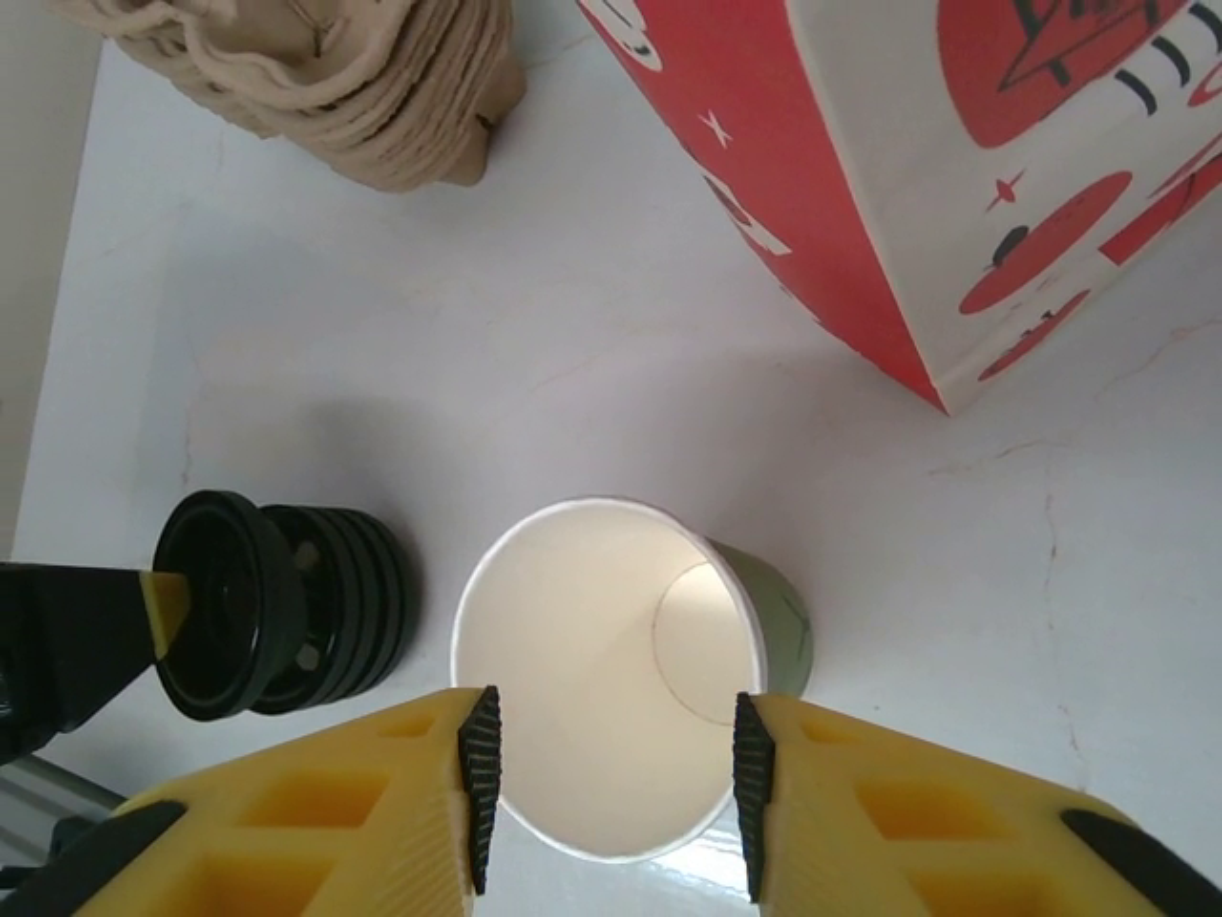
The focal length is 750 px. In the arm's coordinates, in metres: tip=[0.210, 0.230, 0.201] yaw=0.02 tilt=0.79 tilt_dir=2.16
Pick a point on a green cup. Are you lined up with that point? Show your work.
Green cup: at (583, 612)
Going straight down, the gripper lands at: (874, 642)
Error right in the image ~ -0.084 m
Error up in the image ~ 0.010 m
Image right, in the arm's axes = (cos(yaw), sin(yaw)) = (cos(0.02), sin(0.02)) = (1.000, 0.020)
Image up, in the arm's axes = (-sin(yaw), cos(yaw)) = (-0.020, 1.000)
Move = error right * image right + error up * image up = -0.084 * (1.000, 0.020) + 0.010 * (-0.020, 1.000) = (-0.084, 0.008) m
New position = tip + move = (0.210, 0.230) + (-0.084, 0.008) = (0.126, 0.238) m
Distance to move = sqrt((-0.084)**2 + 0.008**2) = 0.084 m
Lined up (within 0.02 m)? 0.084 >= 0.02, so no
